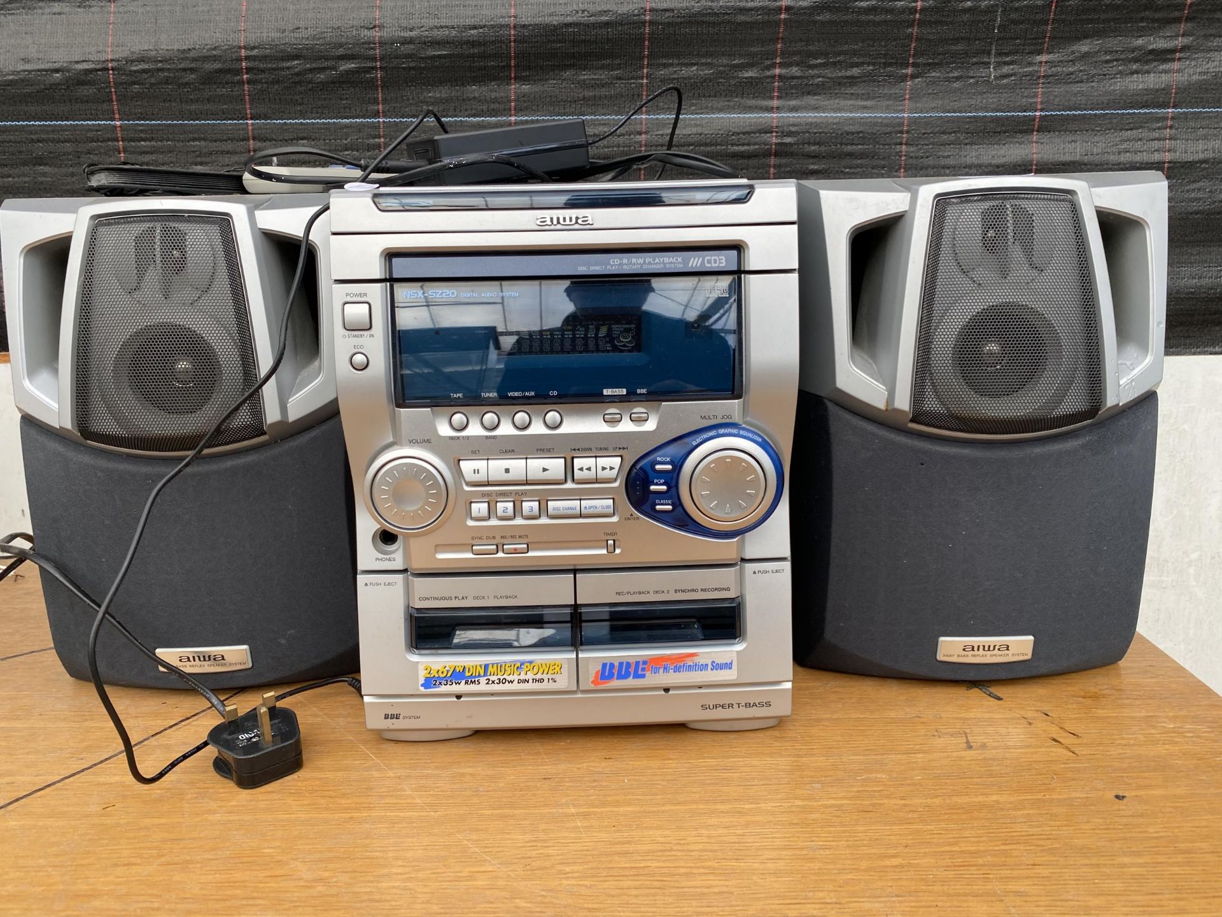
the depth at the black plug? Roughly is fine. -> about 63 centimeters
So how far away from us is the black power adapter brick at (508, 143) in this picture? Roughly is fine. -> about 72 centimeters
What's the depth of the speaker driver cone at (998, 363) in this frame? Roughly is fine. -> about 66 centimeters
